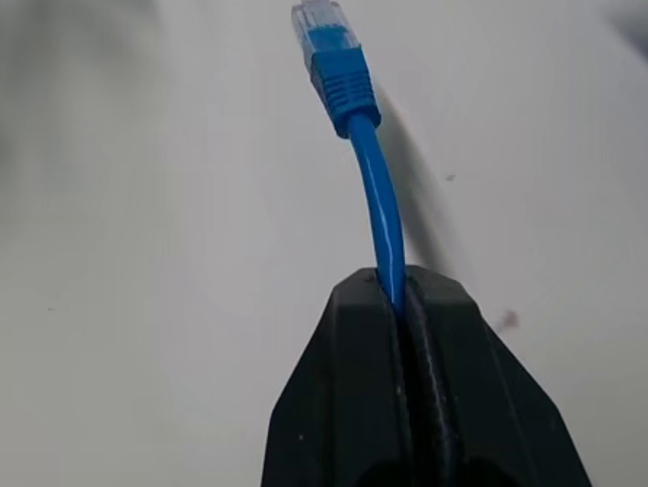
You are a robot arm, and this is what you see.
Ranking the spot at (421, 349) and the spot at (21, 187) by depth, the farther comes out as the spot at (21, 187).
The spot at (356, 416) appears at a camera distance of 6.3 centimeters.
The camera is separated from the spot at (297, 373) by 7.2 centimeters.
